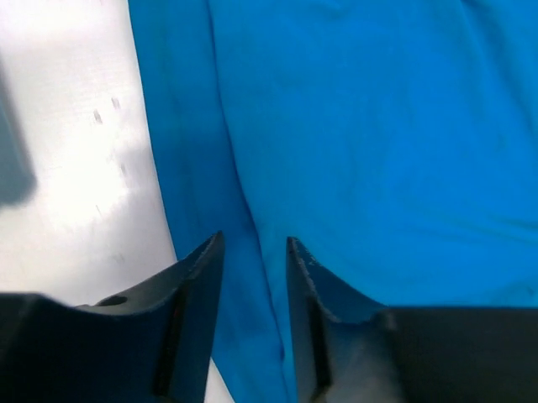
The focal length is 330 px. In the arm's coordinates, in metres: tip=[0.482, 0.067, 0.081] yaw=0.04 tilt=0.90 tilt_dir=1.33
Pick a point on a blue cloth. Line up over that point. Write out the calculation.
Blue cloth: pixel (365, 129)
Going straight down, the gripper lands at: (226, 228)
Offset right in the picture ≈ 0.099 m
Offset up in the picture ≈ 0.069 m
Picture right, in the arm's axes = (cos(yaw), sin(yaw)) = (cos(0.04), sin(0.04)) = (0.999, 0.040)
Picture up, in the arm's axes = (-sin(yaw), cos(yaw)) = (-0.040, 0.999)
Move = offset right × picture right + offset up × picture up = 0.099 × (0.999, 0.040) + 0.069 × (-0.040, 0.999) = (0.096, 0.073) m
Goal = tip + move = (0.482, 0.067) + (0.096, 0.073) = (0.578, 0.140) m
Distance to move = √(0.096² + 0.073²) = 0.121 m
Lined up to begin with (within 0.02 m)? 0.121 ≥ 0.02, so no
